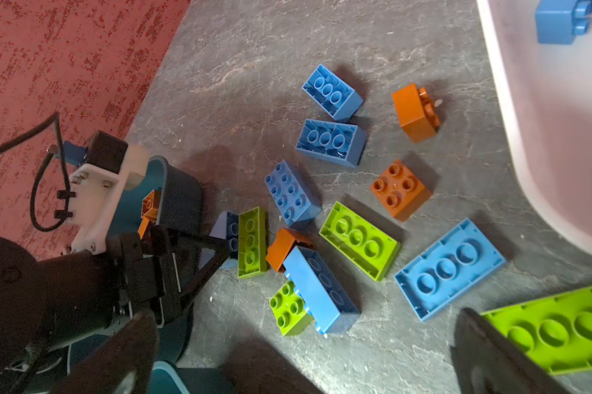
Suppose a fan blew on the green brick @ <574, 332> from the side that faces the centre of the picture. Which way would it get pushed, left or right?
right
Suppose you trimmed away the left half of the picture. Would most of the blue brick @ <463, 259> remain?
yes
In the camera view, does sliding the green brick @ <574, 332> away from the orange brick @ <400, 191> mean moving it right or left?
right
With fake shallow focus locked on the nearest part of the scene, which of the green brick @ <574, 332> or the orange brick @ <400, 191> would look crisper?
the green brick
